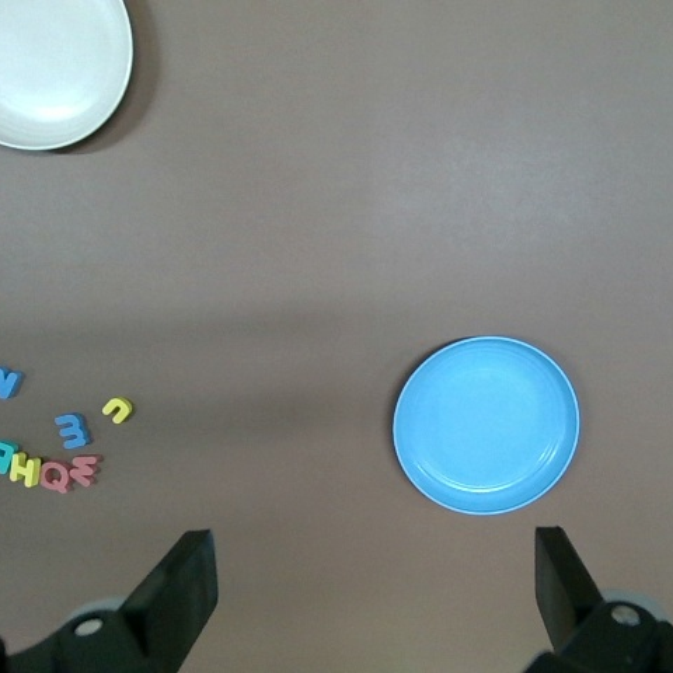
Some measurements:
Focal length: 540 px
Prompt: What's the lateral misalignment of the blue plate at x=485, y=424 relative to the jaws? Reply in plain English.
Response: Measured left/right from the fingertips, the blue plate at x=485, y=424 sits 3.7 in right.

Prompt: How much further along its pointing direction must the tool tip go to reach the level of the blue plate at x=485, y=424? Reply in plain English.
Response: Along where the gripper points, the separation between its tips and the blue plate at x=485, y=424 is 16.5 in.

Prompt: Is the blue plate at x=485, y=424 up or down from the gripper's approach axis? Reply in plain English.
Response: In the end effector's frame, the vertical direction toward the blue plate at x=485, y=424 is down.

